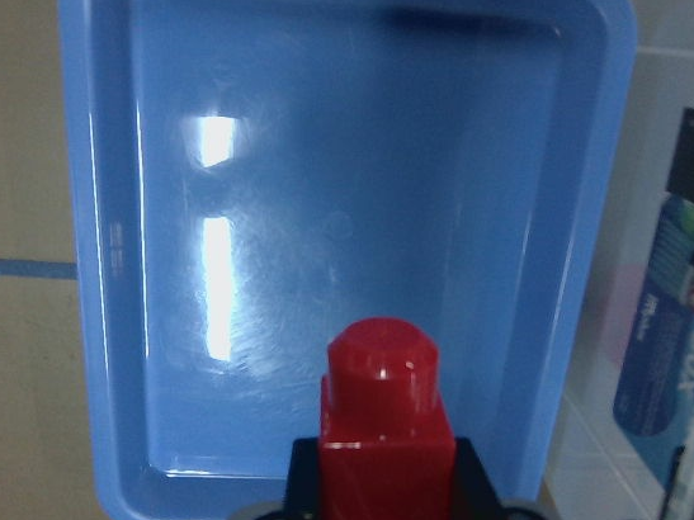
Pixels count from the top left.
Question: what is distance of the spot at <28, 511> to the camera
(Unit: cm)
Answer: Estimated at 35.1 cm.

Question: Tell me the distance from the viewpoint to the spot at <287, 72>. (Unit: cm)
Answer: Roughly 24.6 cm.

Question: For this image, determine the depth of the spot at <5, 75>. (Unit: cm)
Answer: Depth: 25.9 cm.

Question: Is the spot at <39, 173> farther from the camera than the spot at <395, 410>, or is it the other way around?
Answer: The spot at <39, 173>, it's more distant.

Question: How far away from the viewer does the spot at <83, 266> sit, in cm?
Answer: The spot at <83, 266> sits about 23.9 cm away.

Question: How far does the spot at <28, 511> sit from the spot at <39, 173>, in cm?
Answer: About 21.4 cm, straight-line.

